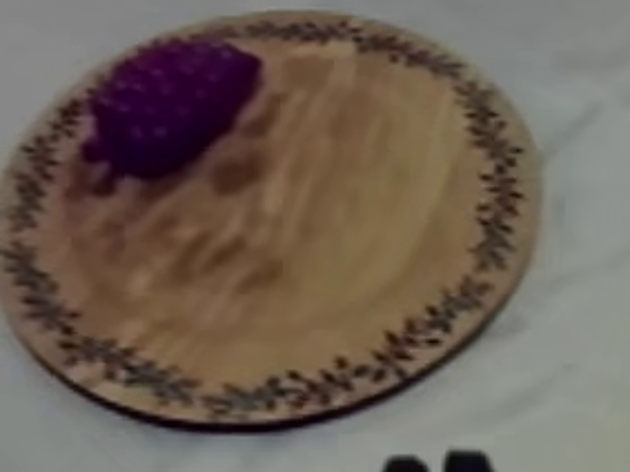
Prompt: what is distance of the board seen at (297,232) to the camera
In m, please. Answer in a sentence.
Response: The board seen at (297,232) is at a depth of 0.452m.

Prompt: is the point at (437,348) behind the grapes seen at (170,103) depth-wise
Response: nope

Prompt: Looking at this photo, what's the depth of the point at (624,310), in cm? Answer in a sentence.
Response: Seen from the camera, the point at (624,310) lies at a depth of 40.7cm.

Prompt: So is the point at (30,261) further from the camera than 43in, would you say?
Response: nope

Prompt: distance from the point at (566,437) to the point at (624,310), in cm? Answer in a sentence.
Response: The actual distance between the point at (566,437) and the point at (624,310) is close to 7.9cm.

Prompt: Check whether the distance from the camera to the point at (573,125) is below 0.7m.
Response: yep

